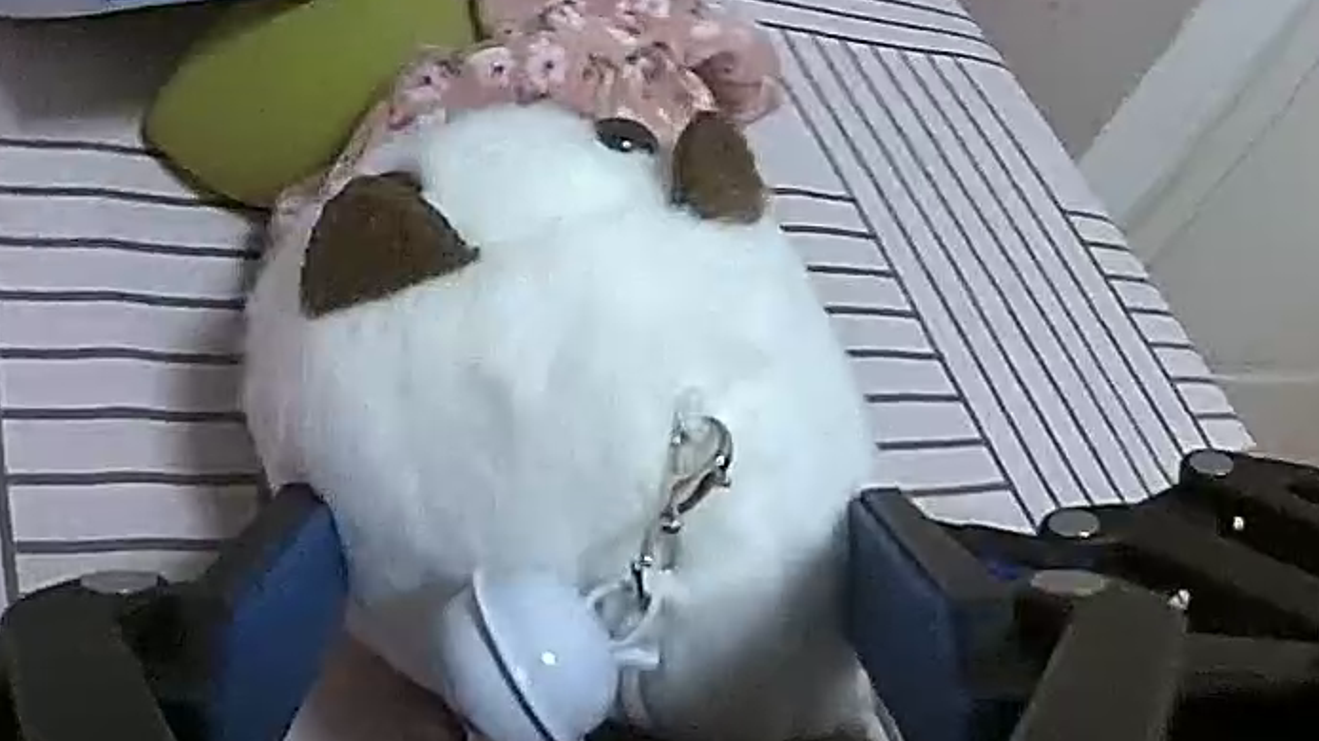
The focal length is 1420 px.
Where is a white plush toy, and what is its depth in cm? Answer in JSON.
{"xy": [495, 339], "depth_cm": 14.6}
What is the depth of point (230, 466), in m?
0.193
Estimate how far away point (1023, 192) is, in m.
0.341
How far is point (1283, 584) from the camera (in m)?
0.160
